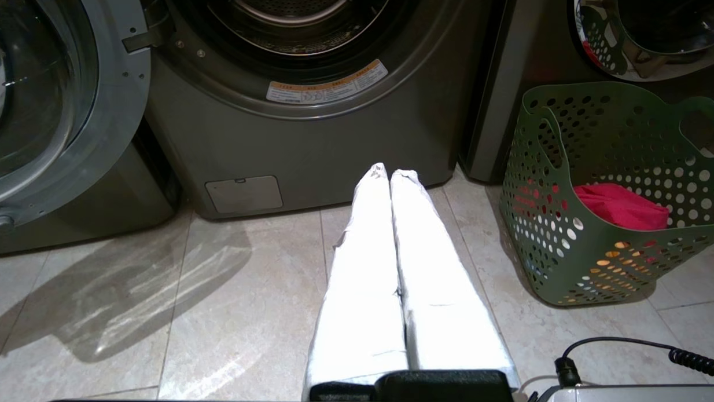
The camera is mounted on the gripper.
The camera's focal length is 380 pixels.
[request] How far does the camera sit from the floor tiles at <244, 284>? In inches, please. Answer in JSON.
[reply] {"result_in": 32.9}
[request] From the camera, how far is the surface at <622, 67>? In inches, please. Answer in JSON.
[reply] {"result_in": 30.0}
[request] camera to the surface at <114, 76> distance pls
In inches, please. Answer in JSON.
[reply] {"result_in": 21.5}
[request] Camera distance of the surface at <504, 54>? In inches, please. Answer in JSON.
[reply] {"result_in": 29.7}
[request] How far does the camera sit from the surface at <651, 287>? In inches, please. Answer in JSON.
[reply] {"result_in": 31.8}
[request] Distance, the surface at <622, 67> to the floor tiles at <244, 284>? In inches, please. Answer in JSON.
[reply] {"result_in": 35.7}
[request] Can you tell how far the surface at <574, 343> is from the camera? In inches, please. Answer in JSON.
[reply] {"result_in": 28.8}
